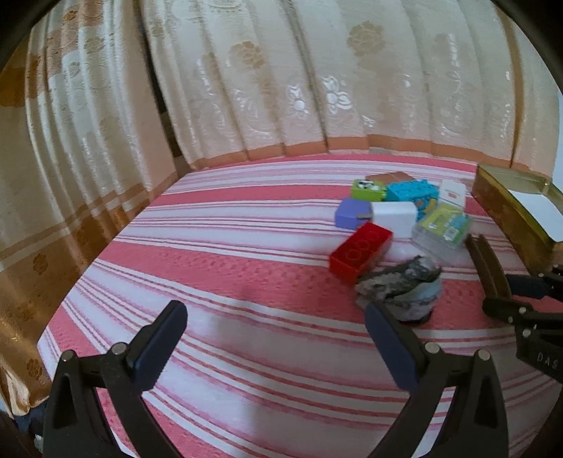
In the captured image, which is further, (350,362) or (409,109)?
(409,109)

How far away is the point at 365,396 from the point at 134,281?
0.279 meters

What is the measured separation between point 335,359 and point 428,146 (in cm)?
47.0

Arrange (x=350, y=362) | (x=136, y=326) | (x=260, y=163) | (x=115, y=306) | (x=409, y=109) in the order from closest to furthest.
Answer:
1. (x=350, y=362)
2. (x=136, y=326)
3. (x=115, y=306)
4. (x=409, y=109)
5. (x=260, y=163)

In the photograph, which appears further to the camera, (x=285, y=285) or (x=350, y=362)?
(x=285, y=285)

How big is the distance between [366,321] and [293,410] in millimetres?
75

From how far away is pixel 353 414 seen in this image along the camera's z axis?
0.089 metres

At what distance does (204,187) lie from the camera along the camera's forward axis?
43.5 cm

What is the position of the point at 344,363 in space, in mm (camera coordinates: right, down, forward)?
(44, 90, 120)

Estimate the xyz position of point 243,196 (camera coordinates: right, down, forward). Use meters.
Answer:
(-0.064, -0.055, 0.356)

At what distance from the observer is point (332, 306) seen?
160 mm

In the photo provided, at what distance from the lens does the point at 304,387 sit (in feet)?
0.364

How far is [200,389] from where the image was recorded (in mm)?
116

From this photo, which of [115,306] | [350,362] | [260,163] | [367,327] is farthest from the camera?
[260,163]

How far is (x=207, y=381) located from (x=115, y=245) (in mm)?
341

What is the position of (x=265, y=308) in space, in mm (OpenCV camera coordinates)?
(-13, 66, 171)

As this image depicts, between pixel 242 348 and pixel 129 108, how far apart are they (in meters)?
0.524

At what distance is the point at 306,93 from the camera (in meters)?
0.374

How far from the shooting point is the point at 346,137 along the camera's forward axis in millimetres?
417

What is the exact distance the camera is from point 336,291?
171 mm

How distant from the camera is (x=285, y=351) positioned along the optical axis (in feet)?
0.445

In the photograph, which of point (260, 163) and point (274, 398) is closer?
point (274, 398)

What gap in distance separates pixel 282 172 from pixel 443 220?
30.4cm
